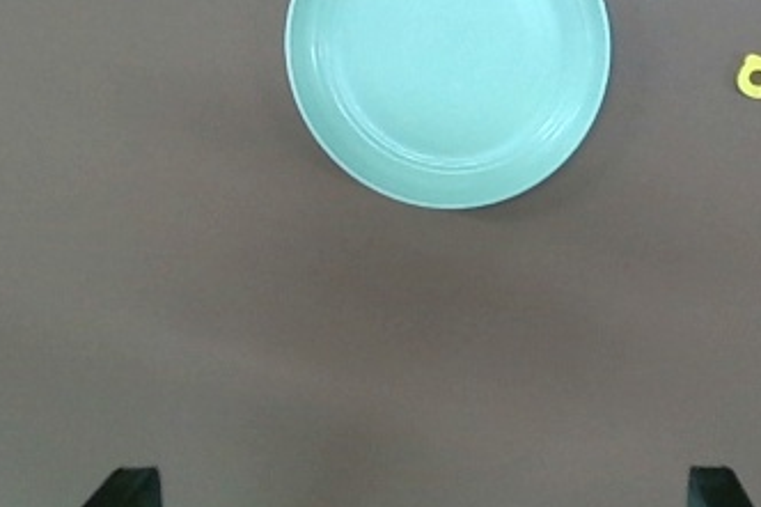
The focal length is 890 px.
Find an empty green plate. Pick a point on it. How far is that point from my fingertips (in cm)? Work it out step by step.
Where the fingertips would meet: at (428, 486), depth: about 16.4 cm
Empty green plate: at (448, 44), depth: about 55.5 cm
Ahead = object depth - fingertip depth = 55.5 - 16.4 = 39.1 cm
Right of the fingertips: about -1.2 cm
Down from the fingertips: about -12.8 cm
Distance = sqrt(ahead^2 + right^2 + down^2) = sqrt(39.1^2 + (-1.2)^2 + (-12.8)^2) = 41.2 cm
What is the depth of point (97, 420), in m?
0.638
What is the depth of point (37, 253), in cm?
61.1
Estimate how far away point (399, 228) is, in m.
0.590
